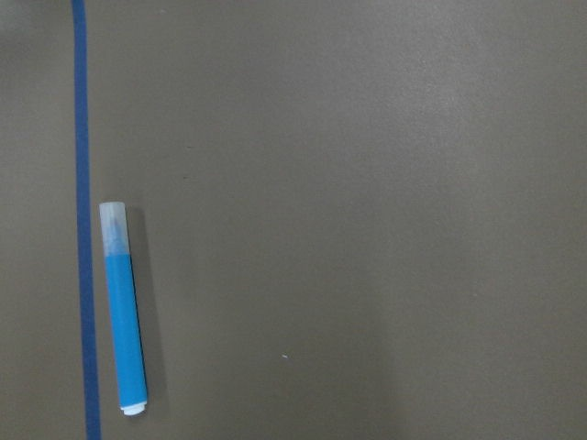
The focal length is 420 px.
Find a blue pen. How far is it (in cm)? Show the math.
Pixel: (113, 214)
Endpoints: (111, 202), (134, 414)
Span in the image = √((134 − 111)² + (414 − 202)²) = 213 px
True span ≈ 13.3 cm
Depth = focal length × true span ÷ span in the image = 420 × 13.3 ÷ 213 = 26.2 cm
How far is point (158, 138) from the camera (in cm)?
29.1
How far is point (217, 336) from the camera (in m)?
0.263
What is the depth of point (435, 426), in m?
0.236
